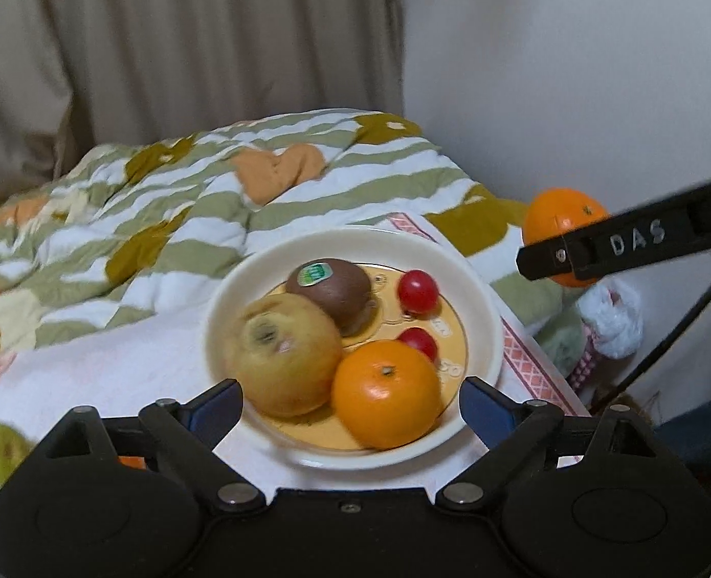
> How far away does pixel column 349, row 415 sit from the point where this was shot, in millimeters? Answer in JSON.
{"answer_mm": 189}
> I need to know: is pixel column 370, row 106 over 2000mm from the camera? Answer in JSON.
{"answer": false}
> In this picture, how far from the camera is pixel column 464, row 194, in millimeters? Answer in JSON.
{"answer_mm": 701}
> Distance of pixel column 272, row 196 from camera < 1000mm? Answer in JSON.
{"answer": true}
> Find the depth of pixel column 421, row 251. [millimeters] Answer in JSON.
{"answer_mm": 299}
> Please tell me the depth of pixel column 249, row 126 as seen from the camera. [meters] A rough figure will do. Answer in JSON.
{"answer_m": 1.08}
